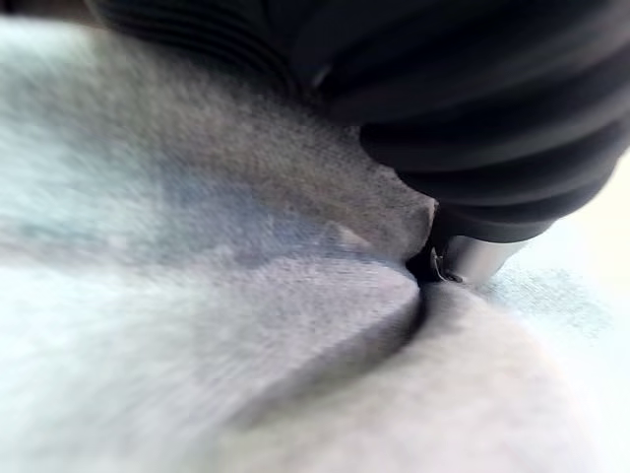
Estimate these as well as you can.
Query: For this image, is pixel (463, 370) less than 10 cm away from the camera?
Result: yes
